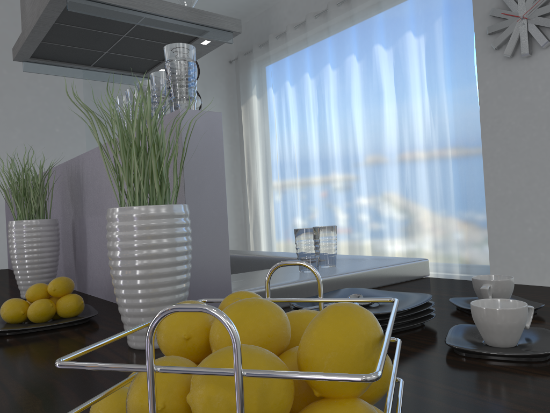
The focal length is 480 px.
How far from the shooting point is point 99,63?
113 inches

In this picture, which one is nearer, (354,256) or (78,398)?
(78,398)

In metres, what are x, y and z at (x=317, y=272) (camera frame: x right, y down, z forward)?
(0.04, 0.06, 0.43)

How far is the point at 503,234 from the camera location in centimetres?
336

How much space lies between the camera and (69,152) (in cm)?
408

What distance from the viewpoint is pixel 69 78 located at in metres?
4.11

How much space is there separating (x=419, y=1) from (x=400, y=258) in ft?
10.2

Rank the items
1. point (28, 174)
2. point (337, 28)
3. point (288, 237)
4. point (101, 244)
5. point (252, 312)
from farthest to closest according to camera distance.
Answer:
point (288, 237), point (337, 28), point (28, 174), point (101, 244), point (252, 312)

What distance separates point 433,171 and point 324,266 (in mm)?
2760

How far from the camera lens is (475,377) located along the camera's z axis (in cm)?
60

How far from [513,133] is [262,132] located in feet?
9.78

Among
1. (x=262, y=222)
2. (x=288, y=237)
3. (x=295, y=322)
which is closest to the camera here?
(x=295, y=322)

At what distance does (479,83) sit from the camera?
3.45 metres

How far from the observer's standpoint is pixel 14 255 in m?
1.47

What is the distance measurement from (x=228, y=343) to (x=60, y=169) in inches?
63.2

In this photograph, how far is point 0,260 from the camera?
3724 mm

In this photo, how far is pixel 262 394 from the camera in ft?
0.85

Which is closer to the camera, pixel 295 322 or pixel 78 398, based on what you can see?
pixel 295 322

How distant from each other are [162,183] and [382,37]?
151 inches

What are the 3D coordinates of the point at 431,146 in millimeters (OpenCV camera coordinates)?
(1263, -489, 3855)

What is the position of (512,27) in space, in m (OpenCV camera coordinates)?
(1.59, -1.20, 3.20)

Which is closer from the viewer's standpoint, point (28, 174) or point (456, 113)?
point (28, 174)

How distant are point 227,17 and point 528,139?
2150 millimetres
